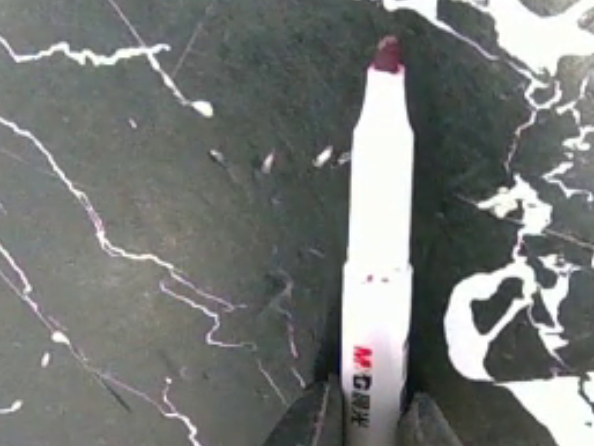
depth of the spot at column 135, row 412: 154 mm.
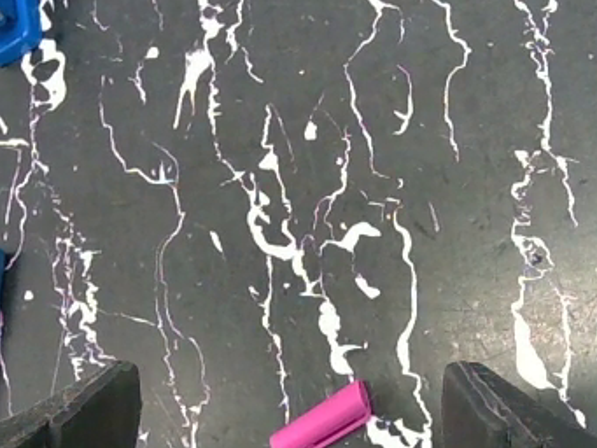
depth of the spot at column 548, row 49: 249 mm.
